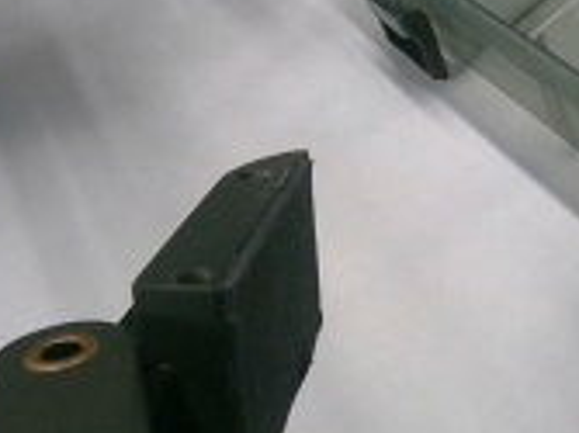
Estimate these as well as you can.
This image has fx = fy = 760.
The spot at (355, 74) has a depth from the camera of 237 millimeters.
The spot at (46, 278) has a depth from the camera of 260 millimeters.
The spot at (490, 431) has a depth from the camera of 158 millimeters.
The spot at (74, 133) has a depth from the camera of 295 millimeters.
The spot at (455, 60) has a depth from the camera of 215 millimeters.
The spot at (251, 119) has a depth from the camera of 251 millimeters.
